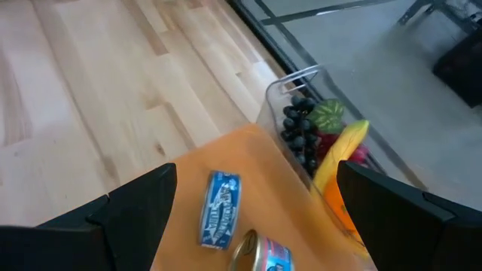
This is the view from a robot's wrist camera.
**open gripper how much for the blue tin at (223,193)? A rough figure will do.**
roughly 3 centimeters

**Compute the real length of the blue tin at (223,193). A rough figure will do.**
roughly 8 centimeters

